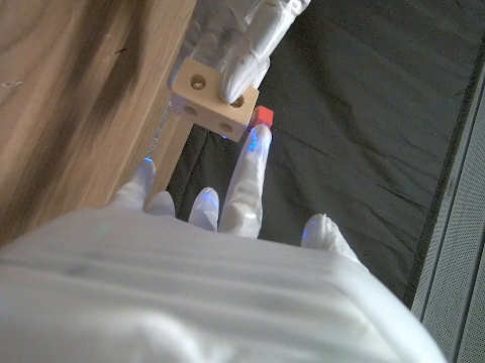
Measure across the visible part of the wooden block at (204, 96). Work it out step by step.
True size ~ 6.0 cm
Opposite edges: (174, 82), (250, 117)
Size in the image = sqrt((250 - 174)**2 + (117 - 82)**2) = 84 px
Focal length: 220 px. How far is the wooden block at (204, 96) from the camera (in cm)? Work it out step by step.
Depth = focal length * true size / size in the image = 220 * 6.0 / 84 = 15.7 cm
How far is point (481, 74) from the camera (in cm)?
78.1
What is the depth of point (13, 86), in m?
0.13
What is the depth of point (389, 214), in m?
0.70
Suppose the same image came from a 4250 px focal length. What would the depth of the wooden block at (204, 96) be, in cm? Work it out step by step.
Depth = focal length * true size / size in the image = 4250 * 6.0 / 84 = 303.6 cm
